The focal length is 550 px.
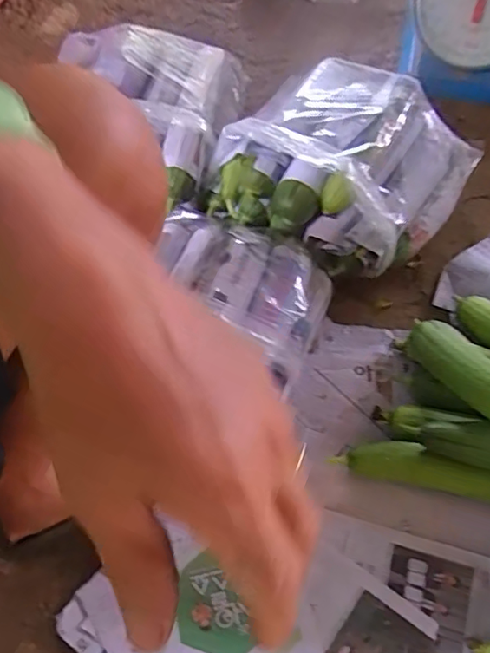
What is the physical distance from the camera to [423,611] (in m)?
0.579

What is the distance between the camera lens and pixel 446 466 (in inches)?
24.17

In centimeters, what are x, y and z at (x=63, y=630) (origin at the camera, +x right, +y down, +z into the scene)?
(-20.1, 33.7, 56.7)

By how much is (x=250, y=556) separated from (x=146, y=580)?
0.042m

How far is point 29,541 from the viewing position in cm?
61.2

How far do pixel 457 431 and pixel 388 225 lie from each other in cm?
26.4

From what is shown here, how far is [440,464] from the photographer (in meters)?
0.614

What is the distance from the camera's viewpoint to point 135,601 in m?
0.186

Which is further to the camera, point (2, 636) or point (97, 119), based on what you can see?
point (2, 636)

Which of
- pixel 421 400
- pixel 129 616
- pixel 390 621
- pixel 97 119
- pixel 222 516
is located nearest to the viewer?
pixel 222 516

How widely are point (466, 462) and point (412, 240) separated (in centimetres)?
30.0

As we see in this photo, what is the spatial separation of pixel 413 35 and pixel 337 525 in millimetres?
804

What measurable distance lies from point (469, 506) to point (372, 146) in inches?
17.37

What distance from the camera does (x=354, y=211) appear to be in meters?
0.694

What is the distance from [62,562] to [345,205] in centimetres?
54.1

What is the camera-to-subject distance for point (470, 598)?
1.922 feet

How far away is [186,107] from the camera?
804 millimetres

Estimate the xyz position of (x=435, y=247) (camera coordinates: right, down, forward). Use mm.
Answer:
(277, -110, 828)

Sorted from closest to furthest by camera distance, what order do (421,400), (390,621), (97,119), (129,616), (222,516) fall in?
(222,516)
(129,616)
(97,119)
(390,621)
(421,400)

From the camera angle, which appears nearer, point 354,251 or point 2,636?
point 2,636

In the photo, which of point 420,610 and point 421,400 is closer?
point 420,610

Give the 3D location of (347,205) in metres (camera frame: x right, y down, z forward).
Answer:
(0.123, -0.142, 0.692)

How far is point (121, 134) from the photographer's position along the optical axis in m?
0.362
